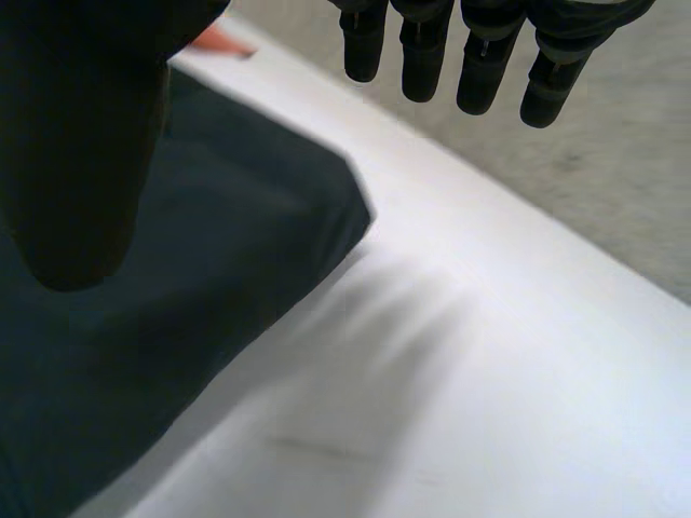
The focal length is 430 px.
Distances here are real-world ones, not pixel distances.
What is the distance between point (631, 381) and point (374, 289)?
0.21 metres

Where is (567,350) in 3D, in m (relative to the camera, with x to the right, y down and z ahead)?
(0.170, 0.072, 0.319)

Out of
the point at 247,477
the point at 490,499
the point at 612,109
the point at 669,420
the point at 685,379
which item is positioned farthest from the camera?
the point at 612,109

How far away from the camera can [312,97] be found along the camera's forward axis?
0.58m

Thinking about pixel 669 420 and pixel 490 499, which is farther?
pixel 669 420

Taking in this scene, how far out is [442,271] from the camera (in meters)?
0.34

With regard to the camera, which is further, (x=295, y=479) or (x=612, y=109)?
(x=612, y=109)

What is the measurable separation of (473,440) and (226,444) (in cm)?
12.5

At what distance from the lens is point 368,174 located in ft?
1.43

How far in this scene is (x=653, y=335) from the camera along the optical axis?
1.319 ft

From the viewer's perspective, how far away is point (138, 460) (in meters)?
0.15

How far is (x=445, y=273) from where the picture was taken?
1.107 feet

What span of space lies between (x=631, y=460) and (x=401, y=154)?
385 mm

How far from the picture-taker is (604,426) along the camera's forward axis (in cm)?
26.5

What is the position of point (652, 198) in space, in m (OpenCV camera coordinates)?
(0.372, -0.069, 0.504)

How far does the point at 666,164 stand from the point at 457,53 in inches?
11.65

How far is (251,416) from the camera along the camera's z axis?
7.23 inches

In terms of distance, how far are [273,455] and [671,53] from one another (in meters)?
0.57

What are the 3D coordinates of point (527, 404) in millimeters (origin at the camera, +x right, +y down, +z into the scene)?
(112, 90, 255)

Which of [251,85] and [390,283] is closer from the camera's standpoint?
[390,283]

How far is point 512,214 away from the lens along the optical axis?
51.7 centimetres

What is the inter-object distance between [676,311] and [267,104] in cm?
52.5

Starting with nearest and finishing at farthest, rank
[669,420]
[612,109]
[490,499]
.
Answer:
[490,499]
[669,420]
[612,109]
